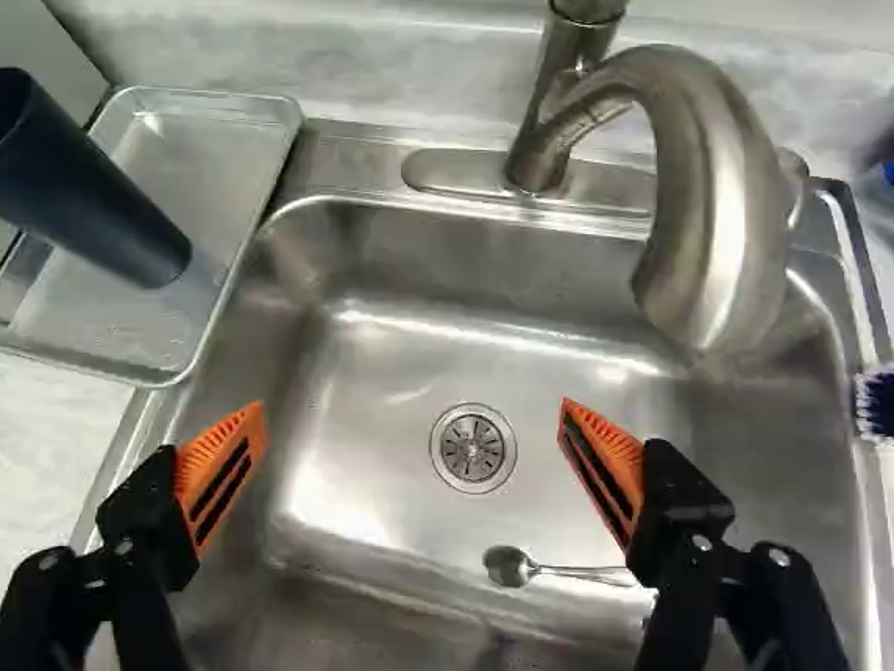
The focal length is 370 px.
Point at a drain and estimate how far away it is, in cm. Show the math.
Position in the image: (475, 450)
Edges: (473, 404), (473, 493)
Apparent size = 493 - 404 = 89 px
Physical size ≈ 11.3 cm
Depth = focal length * physical size / apparent size = 370 * 11.3 / 89 = 47.0 cm
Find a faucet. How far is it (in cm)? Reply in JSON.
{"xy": [715, 217], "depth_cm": 13.1}
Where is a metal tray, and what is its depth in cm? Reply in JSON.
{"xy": [81, 317], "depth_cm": 35.2}
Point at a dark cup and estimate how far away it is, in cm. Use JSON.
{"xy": [66, 183], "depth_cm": 24.2}
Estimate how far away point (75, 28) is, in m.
0.396
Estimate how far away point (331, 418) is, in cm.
51.2
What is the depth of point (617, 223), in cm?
35.4
